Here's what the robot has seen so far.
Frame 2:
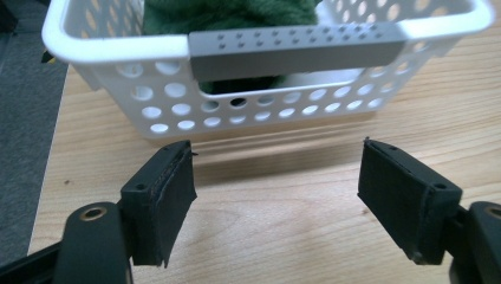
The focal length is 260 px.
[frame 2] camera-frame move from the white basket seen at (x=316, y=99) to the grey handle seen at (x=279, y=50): 2.5 centimetres to the left, 0.8 centimetres up and 5.2 centimetres back
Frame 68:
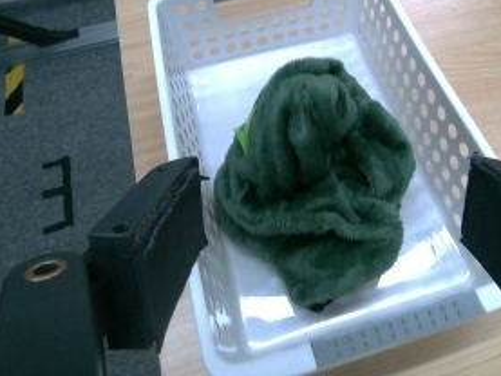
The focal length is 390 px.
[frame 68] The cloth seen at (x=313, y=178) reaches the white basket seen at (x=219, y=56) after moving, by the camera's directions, 7.5 centimetres to the left, 9.9 centimetres up and 13.2 centimetres forward.
